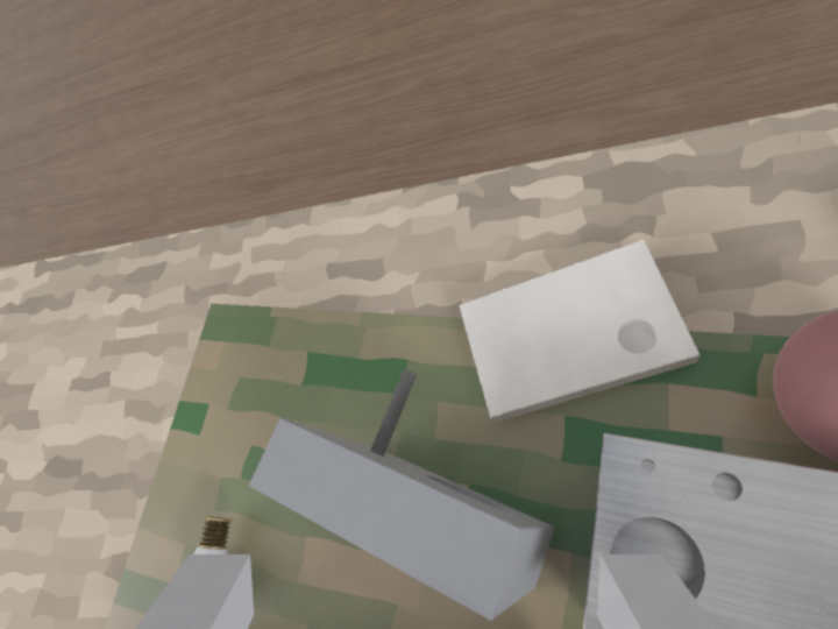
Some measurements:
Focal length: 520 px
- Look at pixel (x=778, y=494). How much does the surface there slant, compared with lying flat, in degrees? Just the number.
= 0
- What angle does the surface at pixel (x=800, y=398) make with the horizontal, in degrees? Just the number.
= 66
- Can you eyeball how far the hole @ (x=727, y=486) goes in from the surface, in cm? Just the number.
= 0.7
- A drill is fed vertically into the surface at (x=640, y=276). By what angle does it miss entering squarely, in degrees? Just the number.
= 0
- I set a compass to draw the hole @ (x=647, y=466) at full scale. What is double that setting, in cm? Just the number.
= 0.4
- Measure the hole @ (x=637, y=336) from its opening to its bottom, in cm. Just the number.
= 0.5
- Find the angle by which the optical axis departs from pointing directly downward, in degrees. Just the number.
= 29
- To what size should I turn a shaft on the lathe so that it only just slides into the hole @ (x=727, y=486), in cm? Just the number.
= 0.8
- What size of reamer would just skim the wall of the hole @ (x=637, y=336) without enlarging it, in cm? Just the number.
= 1.6
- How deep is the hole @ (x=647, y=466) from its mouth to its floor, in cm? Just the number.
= 0.3
